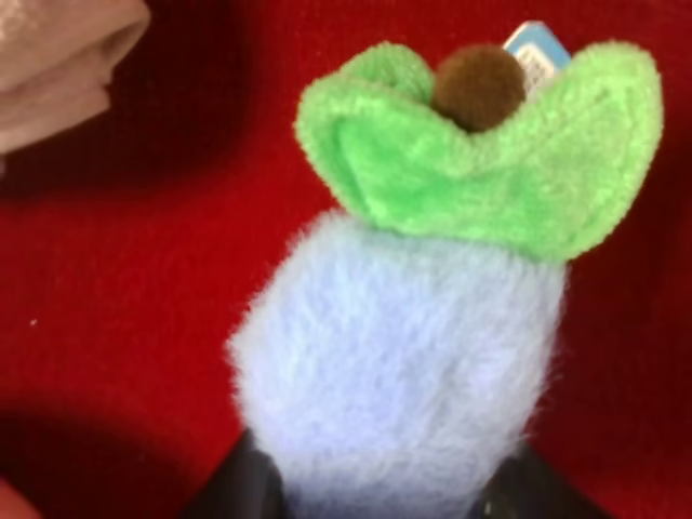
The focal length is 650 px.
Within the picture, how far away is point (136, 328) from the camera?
0.691 ft

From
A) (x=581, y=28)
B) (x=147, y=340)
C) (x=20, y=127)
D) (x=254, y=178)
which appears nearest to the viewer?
(x=20, y=127)

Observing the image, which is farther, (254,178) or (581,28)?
(254,178)

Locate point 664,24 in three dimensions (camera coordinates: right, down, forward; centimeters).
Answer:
(8.2, -6.1, 16.8)

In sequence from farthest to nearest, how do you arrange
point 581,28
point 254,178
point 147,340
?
point 147,340 → point 254,178 → point 581,28

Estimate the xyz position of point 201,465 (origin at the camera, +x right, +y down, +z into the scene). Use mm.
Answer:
(-49, 69, 224)

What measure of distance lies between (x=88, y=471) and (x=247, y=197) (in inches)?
4.59

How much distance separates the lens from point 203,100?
0.185 meters

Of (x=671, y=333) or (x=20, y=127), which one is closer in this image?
(x=20, y=127)

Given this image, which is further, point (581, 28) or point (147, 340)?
point (147, 340)

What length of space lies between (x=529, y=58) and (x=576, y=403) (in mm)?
105

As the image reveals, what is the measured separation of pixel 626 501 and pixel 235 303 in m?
0.142

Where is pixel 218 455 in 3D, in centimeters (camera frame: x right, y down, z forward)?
(-4.3, 6.5, 22.3)

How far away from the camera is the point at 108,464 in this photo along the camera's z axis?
0.748 feet

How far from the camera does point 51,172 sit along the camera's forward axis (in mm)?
196

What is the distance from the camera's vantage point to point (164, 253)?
0.661 feet

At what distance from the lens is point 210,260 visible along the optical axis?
0.659ft

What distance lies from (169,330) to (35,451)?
2.78 inches

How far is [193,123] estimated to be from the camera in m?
0.188

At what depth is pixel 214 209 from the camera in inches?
7.69

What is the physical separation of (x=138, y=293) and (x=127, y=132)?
0.050m

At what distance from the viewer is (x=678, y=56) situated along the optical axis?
17.0 centimetres
